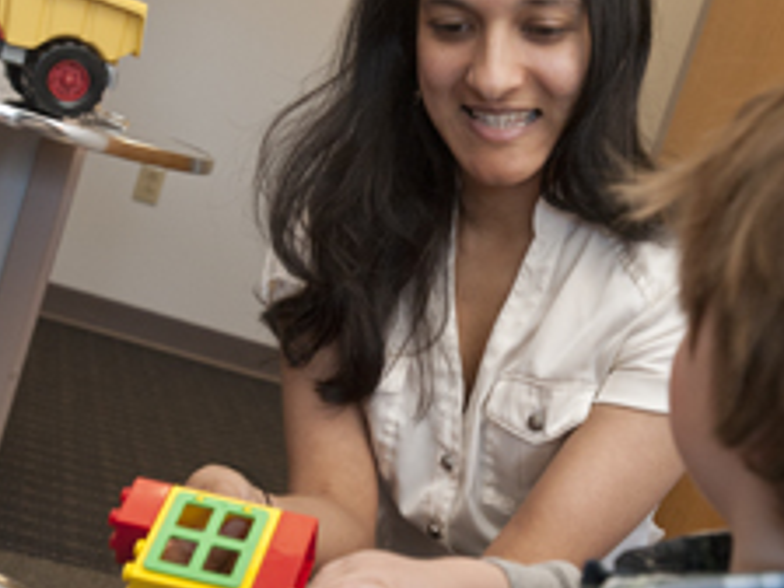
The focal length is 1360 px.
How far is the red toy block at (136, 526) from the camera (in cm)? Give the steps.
Endpoints: (162, 481), (117, 563)
Real size ≈ 5.4 cm
Size in the image = √((162 - 117)² + (563 - 481)²) = 94 px
Distance = focal length × real size / size in the image = 1360 × 5.4 / 94 = 78.1 cm
